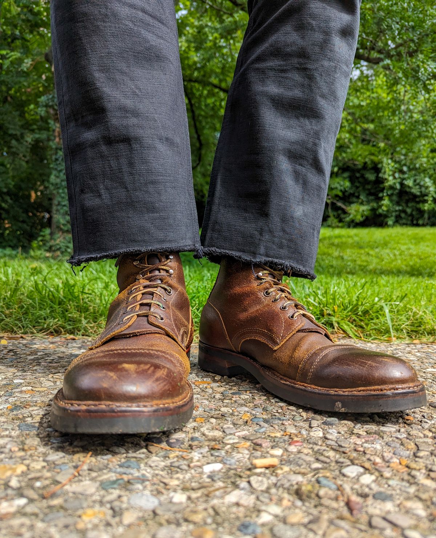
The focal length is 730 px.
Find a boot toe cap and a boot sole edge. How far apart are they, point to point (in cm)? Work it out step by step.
Boot toe cap: at (126, 377), depth ≈ 54.7 cm
Boot sole edge: at (120, 416), depth ≈ 52.8 cm
Offset across the image ≈ 2.5 cm
Depth offset = 54.7 - 52.8 = 1.9 cm
Distance = √(offset across the image² + depth offset²) = √(2.5² + 1.9²) = 3.1 cm
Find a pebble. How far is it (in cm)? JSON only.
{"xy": [399, 520], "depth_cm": 46.7}
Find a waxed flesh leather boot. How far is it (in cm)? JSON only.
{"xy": [295, 348], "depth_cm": 65.6}
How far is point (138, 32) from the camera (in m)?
0.639
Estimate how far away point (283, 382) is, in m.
0.655
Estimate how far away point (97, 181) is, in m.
0.644
